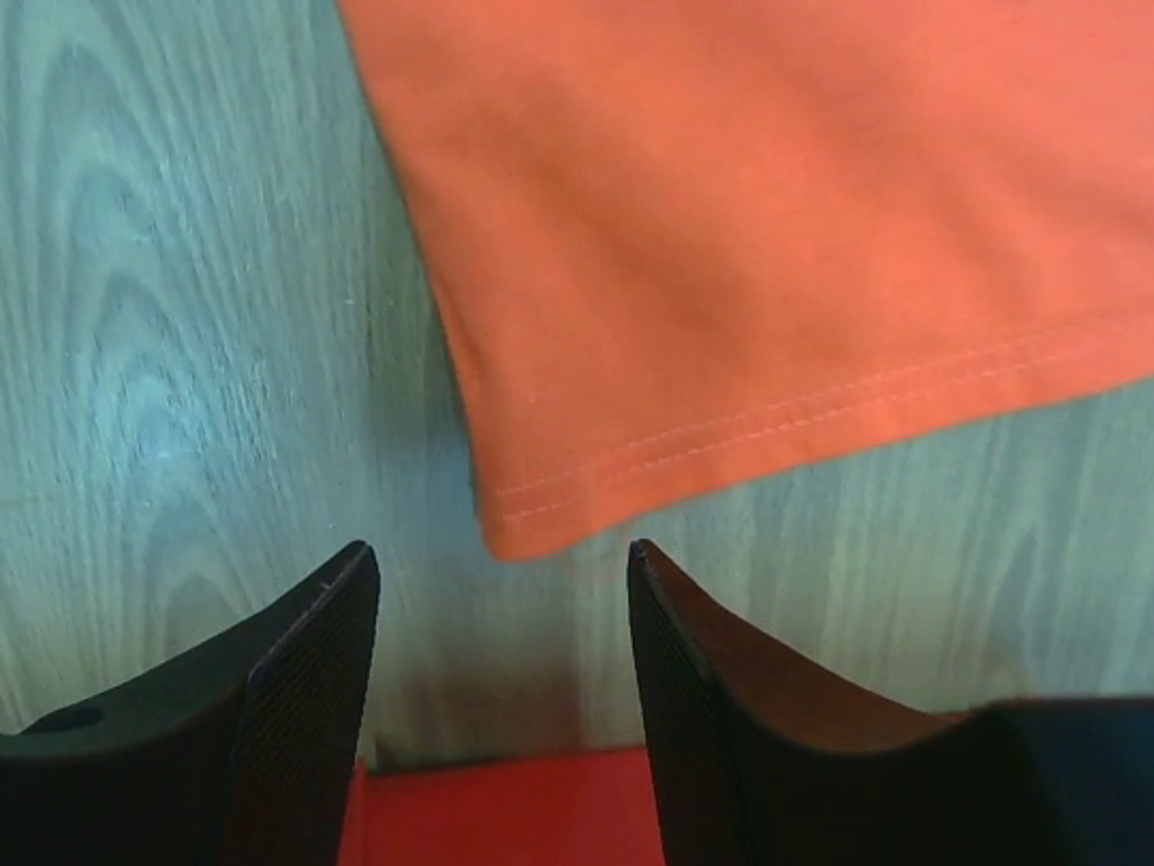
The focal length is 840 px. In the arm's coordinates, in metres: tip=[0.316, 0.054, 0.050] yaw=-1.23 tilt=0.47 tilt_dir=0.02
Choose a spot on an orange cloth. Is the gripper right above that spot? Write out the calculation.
Orange cloth: at (770, 197)
Where the gripper would land: (475, 465)
Gap right in the picture ≈ 0.063 m
Gap up in the picture ≈ 0.055 m
Picture right, in the arm's axes = (cos(yaw), sin(yaw)) = (cos(-1.23), sin(-1.23)) = (0.334, -0.942)
Picture up, in the arm's axes = (-sin(yaw), cos(yaw)) = (0.942, 0.334)
Move = gap right * picture right + gap up * picture up = 0.063 * (0.334, -0.942) + 0.055 * (0.942, 0.334) = (0.073, -0.041) m
Target = tip + move = (0.316, 0.054) + (0.073, -0.041) = (0.389, 0.013) m
Distance to move = sqrt(0.073^2 + (-0.041)^2) = 0.084 m
Lined up (within 0.02 m)? 0.084 >= 0.02, so no
